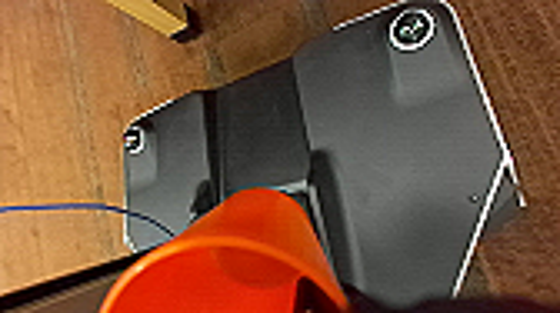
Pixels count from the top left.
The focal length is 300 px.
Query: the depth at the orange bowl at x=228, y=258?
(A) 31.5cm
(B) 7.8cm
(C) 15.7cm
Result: C
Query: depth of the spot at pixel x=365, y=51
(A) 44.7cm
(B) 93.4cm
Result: A
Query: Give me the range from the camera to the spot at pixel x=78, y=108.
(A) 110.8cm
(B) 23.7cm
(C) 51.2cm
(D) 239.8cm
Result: A
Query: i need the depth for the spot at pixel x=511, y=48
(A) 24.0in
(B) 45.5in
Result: A
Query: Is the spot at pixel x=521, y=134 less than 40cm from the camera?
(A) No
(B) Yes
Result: A
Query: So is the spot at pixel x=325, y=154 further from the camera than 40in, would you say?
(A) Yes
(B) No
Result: B
